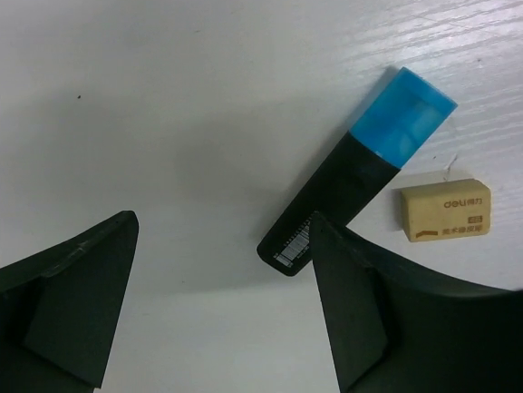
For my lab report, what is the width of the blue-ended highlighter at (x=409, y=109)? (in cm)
2.6 cm
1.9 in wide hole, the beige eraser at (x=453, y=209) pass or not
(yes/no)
Yes
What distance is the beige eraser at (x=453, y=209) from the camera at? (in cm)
14.9 cm
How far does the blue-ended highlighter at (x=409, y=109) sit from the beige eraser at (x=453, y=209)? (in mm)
49 mm
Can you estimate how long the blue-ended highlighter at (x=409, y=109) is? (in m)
0.104 m
